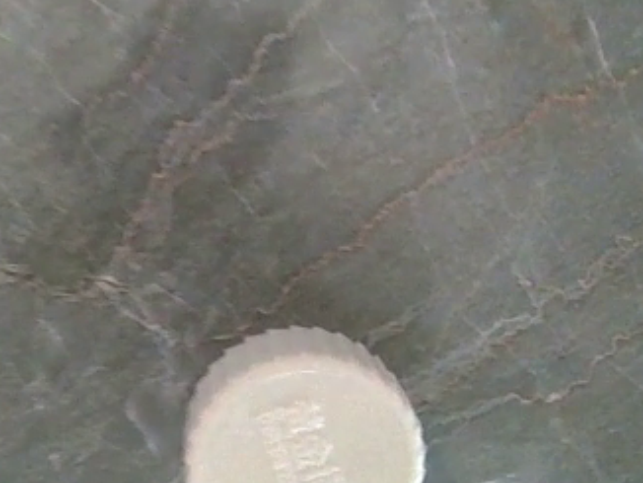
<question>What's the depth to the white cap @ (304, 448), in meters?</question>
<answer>About 0.131 m.</answer>
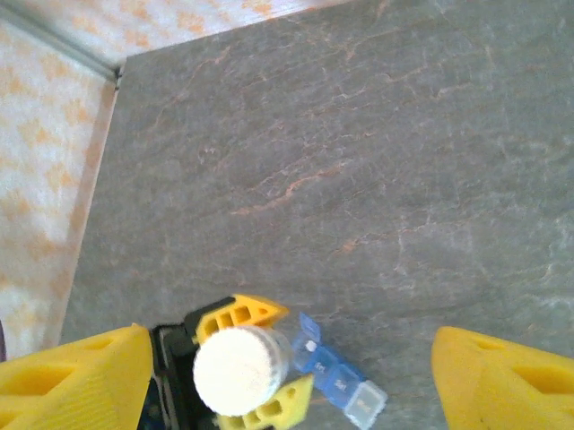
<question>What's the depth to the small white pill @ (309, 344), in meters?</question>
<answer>About 0.409 m.</answer>
